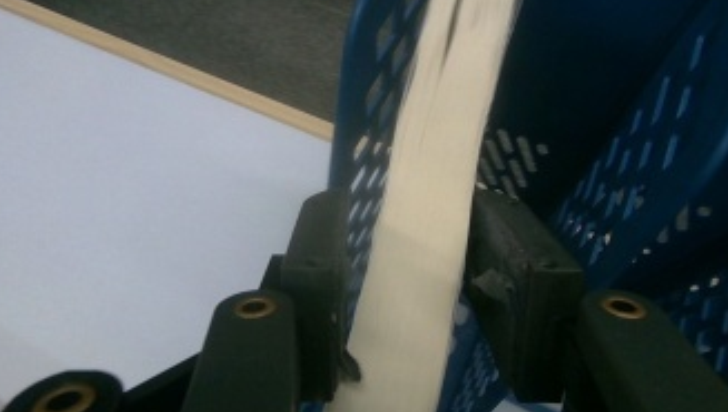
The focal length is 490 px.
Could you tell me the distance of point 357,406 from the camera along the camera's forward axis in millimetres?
85

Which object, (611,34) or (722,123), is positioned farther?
(611,34)

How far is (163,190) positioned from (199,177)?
0.030m

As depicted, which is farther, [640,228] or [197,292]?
[197,292]

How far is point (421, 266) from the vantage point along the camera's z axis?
0.093 meters

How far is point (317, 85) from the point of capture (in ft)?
4.005

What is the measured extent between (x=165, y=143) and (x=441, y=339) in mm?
373

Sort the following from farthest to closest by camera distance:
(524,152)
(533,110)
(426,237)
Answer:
(524,152) → (533,110) → (426,237)

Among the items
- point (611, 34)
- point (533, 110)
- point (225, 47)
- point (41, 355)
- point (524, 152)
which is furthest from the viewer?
point (225, 47)

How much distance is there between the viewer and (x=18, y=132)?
1.354 ft

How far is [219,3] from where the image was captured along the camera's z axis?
132.8 cm

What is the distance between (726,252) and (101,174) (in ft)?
1.403

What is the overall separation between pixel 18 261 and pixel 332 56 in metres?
1.000

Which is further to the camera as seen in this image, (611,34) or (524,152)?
(524,152)

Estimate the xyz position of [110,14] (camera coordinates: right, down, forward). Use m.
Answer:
(-0.704, -0.531, 1.324)

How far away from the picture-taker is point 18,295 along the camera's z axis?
357mm

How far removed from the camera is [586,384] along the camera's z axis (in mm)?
71

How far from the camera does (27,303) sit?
35.4 centimetres

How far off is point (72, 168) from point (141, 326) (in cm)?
15.2

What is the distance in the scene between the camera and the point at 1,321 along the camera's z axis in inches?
13.76

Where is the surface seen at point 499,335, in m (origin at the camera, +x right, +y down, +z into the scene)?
(0.024, 0.023, 0.085)

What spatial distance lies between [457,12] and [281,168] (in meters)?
0.304

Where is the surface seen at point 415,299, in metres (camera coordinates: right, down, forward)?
(0.010, 0.018, 0.091)
